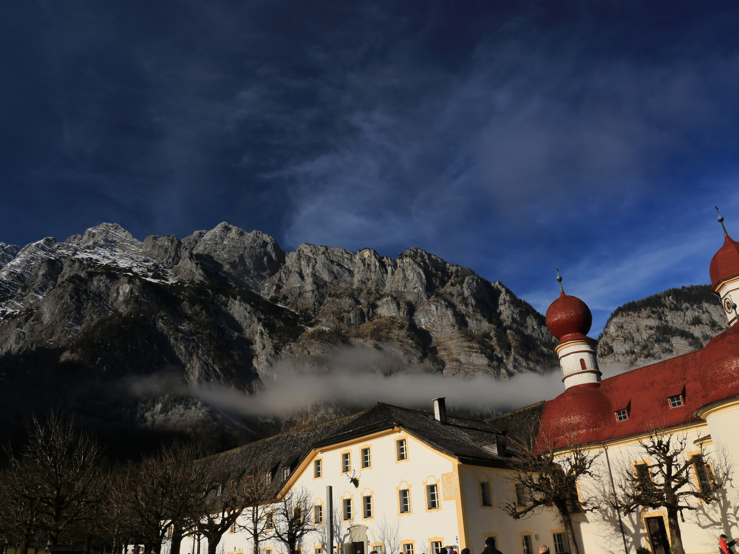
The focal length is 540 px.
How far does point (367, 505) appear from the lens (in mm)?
37203

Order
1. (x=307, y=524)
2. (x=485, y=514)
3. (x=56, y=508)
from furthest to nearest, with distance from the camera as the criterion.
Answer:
(x=307, y=524), (x=485, y=514), (x=56, y=508)

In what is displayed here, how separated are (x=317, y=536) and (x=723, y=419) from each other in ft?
89.7

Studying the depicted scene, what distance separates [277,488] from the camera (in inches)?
1711

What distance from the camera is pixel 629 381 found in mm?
41705

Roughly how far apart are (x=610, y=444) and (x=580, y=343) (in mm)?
11042

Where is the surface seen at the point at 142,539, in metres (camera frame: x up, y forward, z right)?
(-19.34, 38.61, -16.70)

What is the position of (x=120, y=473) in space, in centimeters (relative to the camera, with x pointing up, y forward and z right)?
(-2670, 7137, -3389)

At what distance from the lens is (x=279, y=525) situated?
41.0 meters

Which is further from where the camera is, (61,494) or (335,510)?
(335,510)

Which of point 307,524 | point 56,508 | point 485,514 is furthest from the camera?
point 307,524

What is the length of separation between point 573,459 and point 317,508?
754 inches

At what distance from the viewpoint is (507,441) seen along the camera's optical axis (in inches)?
1686

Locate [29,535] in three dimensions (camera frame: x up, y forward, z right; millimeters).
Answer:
(-16072, 32258, -21078)

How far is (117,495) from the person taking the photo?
41341 millimetres

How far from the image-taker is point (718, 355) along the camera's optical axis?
31720 mm

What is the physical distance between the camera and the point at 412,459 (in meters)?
35.5

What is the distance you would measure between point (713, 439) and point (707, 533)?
5.44m

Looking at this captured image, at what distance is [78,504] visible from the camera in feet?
103

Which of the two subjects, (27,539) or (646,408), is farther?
(646,408)

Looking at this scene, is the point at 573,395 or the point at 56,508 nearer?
the point at 56,508

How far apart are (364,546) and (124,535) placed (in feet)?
66.9

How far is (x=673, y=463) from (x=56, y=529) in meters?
33.4
